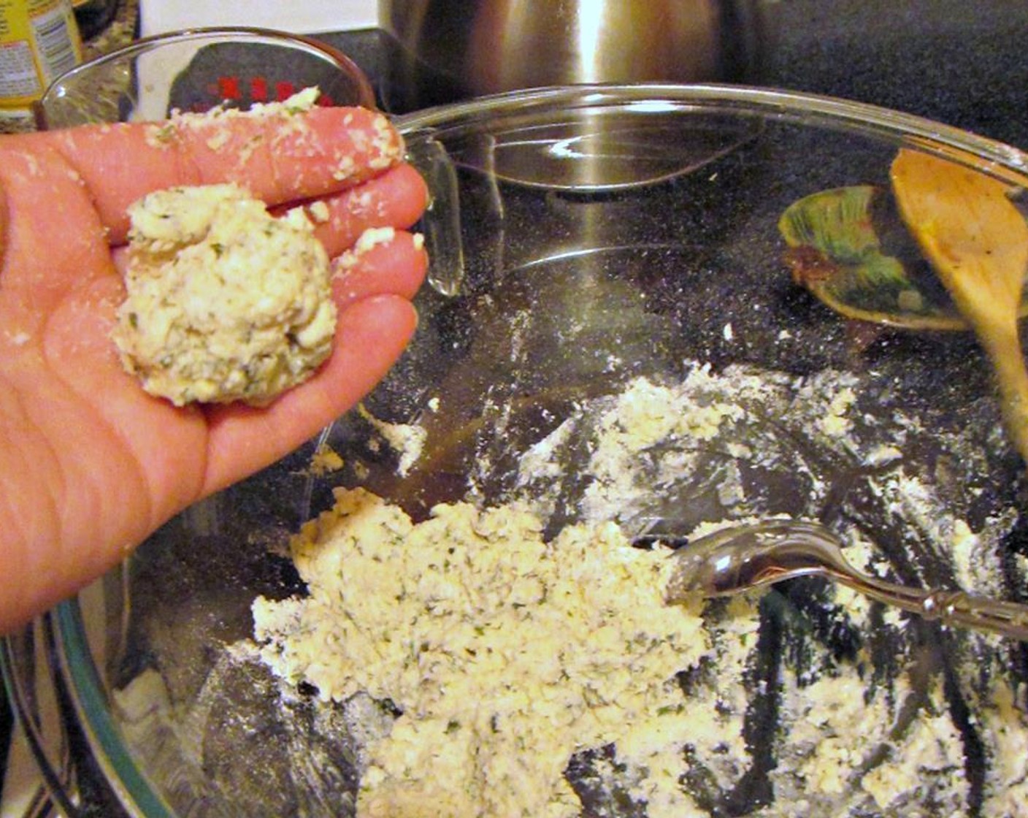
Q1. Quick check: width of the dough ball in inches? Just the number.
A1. 1.7

